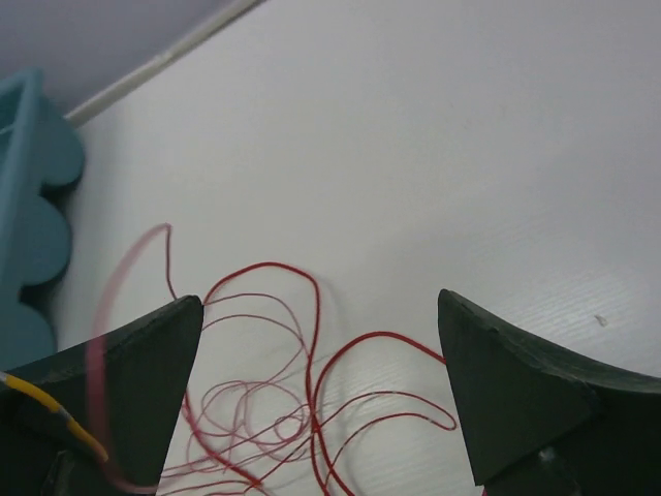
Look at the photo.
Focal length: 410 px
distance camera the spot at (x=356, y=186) 34.4 centimetres
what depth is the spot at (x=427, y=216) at 31.1 centimetres
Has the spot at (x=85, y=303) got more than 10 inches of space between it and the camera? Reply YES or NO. YES
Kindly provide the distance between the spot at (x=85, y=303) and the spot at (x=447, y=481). 39.0 centimetres
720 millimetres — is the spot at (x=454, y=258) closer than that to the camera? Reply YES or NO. YES
